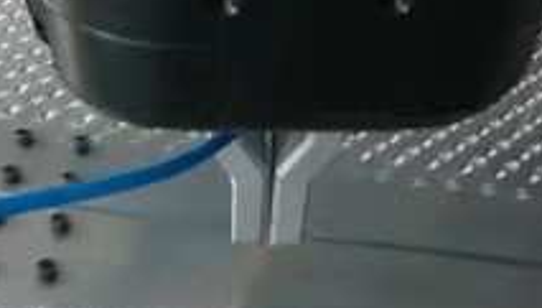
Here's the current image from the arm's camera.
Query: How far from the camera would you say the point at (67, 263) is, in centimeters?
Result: Around 34.1 cm
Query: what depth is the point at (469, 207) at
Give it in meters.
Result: Around 0.430 m
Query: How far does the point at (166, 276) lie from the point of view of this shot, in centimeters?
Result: Around 34.8 cm
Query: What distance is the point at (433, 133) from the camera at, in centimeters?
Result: Around 47.9 cm
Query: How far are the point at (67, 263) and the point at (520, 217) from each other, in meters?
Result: Around 0.244 m
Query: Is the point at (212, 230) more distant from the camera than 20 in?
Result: No
